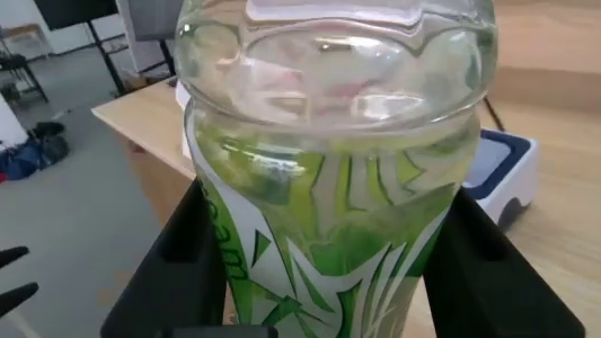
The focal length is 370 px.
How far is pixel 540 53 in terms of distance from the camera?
24.06 inches

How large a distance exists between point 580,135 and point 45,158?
325.6cm

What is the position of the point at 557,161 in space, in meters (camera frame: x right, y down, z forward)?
(0.282, -0.008, 0.412)

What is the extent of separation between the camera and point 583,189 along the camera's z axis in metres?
0.368

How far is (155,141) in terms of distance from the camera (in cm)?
70.8

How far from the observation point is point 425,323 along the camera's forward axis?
29.9 cm

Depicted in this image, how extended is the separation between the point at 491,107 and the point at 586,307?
13.22 inches

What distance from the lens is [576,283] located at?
11.46 inches

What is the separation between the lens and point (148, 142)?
2.351ft

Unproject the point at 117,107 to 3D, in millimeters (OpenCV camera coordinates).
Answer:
(-483, -163, 967)

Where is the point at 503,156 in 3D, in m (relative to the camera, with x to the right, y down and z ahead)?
(0.180, -0.012, 0.334)

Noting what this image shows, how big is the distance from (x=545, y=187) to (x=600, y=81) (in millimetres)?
273

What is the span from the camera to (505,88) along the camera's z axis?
22.79 inches

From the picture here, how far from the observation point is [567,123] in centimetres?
46.7

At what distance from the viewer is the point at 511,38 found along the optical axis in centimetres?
63.5
